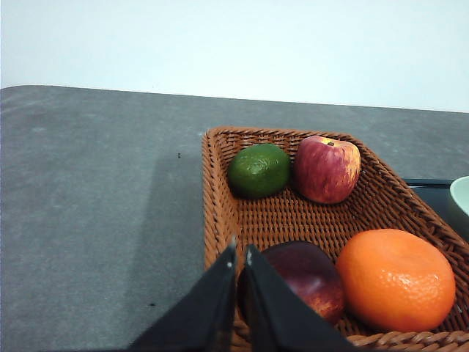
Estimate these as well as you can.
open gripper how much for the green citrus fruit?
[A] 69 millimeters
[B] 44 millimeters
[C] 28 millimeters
[A]
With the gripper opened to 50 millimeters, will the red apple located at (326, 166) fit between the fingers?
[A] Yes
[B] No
[B]
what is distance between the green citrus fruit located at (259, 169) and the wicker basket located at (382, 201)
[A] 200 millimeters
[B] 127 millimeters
[B]
